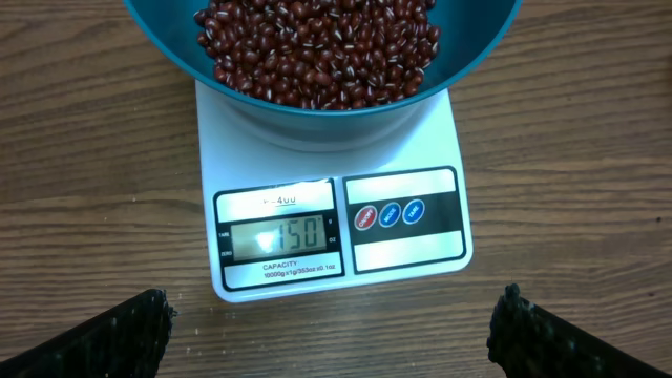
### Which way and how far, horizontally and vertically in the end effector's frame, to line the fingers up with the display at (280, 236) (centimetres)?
Left: 3.1cm / down: 3.7cm.

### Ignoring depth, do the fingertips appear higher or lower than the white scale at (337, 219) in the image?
Lower.

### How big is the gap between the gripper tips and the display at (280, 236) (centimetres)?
About 10.3cm.

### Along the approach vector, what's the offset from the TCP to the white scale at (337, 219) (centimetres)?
About 9.8cm.

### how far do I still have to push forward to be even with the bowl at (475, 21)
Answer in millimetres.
About 105mm.

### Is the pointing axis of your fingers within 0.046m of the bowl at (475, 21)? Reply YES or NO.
NO.

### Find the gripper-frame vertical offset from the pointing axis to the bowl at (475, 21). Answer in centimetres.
Up: 7.3cm.

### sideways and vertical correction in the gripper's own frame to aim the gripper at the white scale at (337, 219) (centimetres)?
Right: 0.1cm / down: 3.0cm.

